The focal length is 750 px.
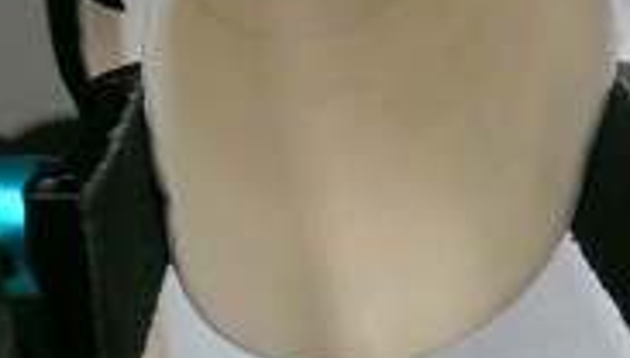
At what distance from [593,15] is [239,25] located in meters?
0.08

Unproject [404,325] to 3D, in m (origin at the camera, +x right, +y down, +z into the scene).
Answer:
(0.013, 0.021, 0.107)

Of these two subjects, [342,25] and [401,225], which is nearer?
[401,225]

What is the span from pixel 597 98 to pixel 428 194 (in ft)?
0.12

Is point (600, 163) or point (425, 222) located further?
point (425, 222)

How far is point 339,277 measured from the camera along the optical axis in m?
0.11

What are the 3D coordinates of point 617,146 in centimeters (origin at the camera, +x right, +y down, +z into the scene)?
(3.8, -0.4, 9.5)

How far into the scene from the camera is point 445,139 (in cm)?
12.8

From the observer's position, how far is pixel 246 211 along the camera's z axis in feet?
0.36

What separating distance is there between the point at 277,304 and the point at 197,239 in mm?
15

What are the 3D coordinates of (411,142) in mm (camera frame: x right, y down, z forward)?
(17, -6, 133)

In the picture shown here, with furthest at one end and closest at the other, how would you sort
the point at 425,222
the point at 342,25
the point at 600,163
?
the point at 342,25 > the point at 425,222 > the point at 600,163

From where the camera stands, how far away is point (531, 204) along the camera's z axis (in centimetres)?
10.7

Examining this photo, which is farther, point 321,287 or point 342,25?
point 342,25

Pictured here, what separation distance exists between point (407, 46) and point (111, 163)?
0.269 ft

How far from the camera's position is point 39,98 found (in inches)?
44.53

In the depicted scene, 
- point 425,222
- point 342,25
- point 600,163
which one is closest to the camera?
point 600,163

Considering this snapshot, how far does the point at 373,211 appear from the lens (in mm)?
124

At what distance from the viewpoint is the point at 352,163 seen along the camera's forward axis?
0.13 meters

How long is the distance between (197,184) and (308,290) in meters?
0.02

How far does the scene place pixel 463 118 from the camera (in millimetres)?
126

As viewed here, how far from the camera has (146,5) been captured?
32.3 cm
